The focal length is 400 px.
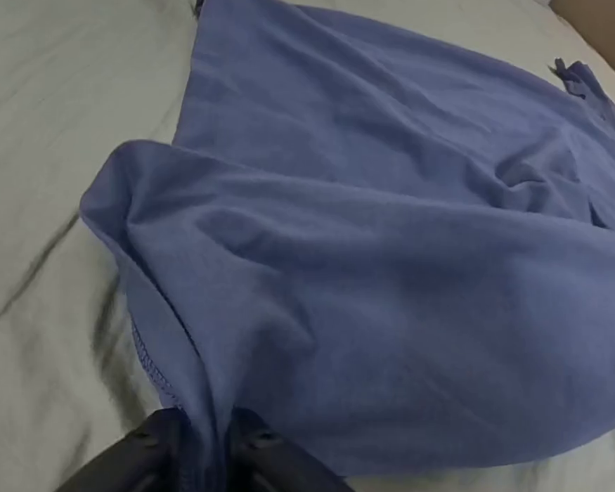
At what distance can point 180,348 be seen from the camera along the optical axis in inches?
4.46

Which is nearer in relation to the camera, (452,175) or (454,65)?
(452,175)

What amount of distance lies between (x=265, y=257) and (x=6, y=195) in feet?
0.394

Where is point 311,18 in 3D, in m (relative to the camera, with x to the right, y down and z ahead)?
(0.010, -0.164, 0.263)

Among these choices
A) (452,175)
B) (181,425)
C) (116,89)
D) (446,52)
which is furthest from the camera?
(446,52)

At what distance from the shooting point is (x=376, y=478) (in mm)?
126

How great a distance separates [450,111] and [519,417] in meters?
0.205

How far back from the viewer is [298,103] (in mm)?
226

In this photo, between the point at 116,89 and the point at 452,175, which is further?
the point at 452,175

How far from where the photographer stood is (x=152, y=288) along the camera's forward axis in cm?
12.4

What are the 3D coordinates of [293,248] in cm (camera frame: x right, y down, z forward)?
(-0.5, 0.1, 14.8)

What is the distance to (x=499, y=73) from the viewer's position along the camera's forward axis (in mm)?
334

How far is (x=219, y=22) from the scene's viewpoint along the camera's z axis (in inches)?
9.67

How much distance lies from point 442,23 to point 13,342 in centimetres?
50.1

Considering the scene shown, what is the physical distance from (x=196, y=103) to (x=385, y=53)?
0.557 feet

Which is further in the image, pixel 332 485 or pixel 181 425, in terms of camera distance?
pixel 181 425

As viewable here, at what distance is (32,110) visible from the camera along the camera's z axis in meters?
0.175

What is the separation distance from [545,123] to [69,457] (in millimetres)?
405

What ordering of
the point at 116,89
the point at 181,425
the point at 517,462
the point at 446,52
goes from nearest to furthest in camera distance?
the point at 181,425, the point at 517,462, the point at 116,89, the point at 446,52

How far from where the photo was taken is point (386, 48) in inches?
11.76

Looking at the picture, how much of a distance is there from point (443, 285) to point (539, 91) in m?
0.308

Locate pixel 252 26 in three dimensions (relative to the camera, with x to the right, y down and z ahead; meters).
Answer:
(-0.032, -0.154, 0.253)

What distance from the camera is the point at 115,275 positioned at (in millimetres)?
138
